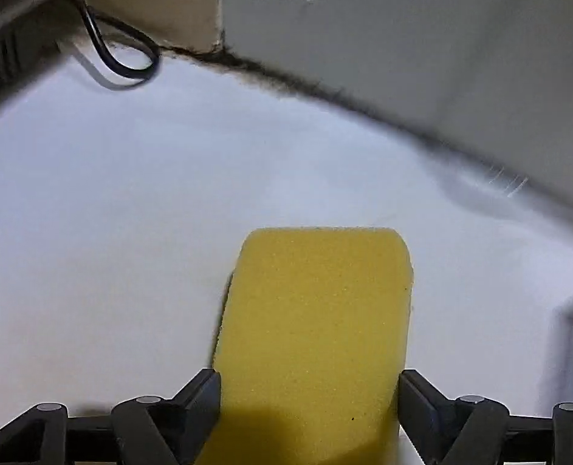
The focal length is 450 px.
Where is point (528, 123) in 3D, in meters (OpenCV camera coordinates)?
(0.145, -0.069, 0.242)

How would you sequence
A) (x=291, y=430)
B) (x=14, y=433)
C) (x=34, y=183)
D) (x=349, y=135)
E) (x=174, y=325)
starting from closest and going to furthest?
1. (x=14, y=433)
2. (x=291, y=430)
3. (x=174, y=325)
4. (x=34, y=183)
5. (x=349, y=135)

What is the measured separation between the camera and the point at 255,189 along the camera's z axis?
252 millimetres

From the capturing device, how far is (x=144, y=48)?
12.50 inches

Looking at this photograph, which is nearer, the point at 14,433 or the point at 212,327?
the point at 14,433

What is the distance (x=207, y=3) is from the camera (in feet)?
0.95

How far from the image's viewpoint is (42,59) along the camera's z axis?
30.7cm

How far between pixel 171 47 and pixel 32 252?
198 millimetres

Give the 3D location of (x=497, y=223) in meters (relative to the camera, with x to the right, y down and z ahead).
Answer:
(0.130, -0.007, 0.259)

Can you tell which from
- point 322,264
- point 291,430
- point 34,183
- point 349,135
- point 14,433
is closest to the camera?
point 14,433

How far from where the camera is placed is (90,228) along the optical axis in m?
0.23

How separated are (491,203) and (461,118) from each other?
58 mm

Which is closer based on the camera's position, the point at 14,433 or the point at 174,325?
the point at 14,433

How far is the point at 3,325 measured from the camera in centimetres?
18.7

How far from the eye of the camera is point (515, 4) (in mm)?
197

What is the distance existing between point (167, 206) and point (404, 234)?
130 mm

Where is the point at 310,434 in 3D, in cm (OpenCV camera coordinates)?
(0.6, 5.3, 11.1)

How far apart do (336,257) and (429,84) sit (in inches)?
6.70

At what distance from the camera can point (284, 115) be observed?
293mm

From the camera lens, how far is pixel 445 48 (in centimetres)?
23.9

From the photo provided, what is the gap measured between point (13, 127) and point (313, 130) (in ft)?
0.68

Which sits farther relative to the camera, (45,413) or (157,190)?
(157,190)

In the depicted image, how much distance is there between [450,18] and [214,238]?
0.18m
